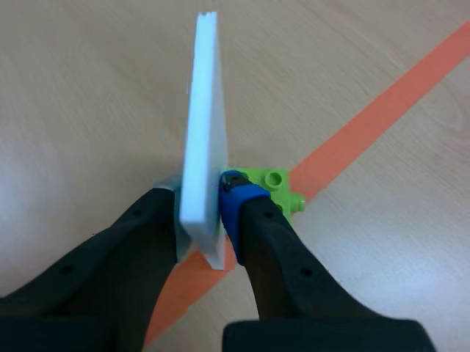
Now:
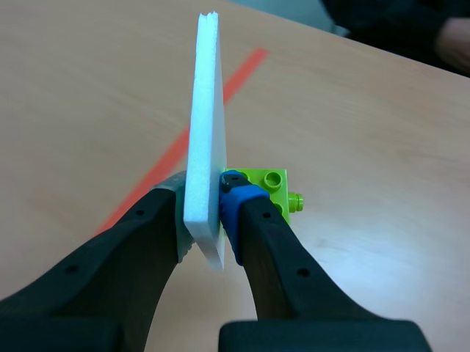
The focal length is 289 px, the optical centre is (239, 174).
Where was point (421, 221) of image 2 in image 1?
out of view
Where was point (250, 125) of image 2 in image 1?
out of view
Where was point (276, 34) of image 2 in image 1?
out of view
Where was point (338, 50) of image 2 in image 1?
out of view
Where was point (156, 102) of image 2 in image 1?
[370, 24]
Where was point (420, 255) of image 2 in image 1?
out of view
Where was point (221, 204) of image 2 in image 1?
moved
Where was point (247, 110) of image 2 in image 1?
out of view
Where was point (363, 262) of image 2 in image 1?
out of view
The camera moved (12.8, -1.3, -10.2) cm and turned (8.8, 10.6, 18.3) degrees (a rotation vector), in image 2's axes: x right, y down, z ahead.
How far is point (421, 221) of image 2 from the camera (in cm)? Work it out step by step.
In image 1: out of view, so can't triangulate
Estimated depth ≈ 28.9 cm
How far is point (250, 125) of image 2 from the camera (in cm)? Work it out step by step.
In image 1: out of view, so can't triangulate
Estimated depth ≈ 34.7 cm
